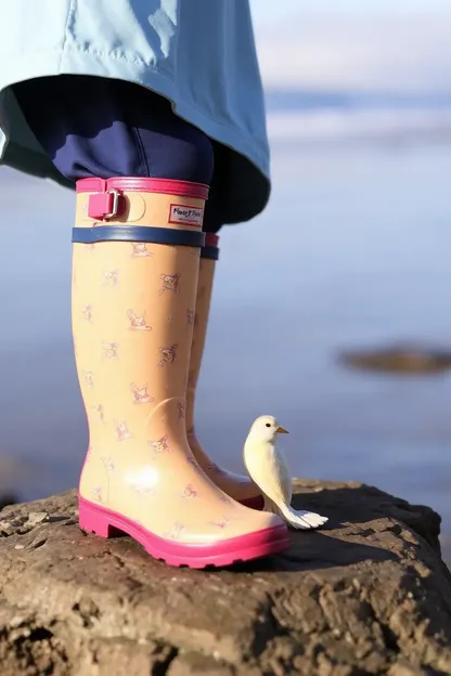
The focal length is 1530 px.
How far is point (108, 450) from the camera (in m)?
1.565
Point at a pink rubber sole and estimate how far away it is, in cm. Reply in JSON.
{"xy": [178, 549], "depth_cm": 148.8}
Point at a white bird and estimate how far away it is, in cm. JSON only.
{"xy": [274, 473], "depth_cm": 162.4}
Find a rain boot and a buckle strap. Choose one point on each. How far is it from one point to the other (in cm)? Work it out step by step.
Rain boot: at (147, 376), depth ≈ 152.7 cm
Buckle strap: at (138, 235), depth ≈ 150.6 cm
Difference in the image plane ≈ 14.0 cm
Depth difference = 152.7 − 150.6 = 2.1 cm
Straight-line distance = √(difference in the image plane² + depth difference²) = √(14.0² + 2.1²) = 14.2 cm
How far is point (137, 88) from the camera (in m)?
1.505
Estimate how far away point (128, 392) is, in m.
1.532
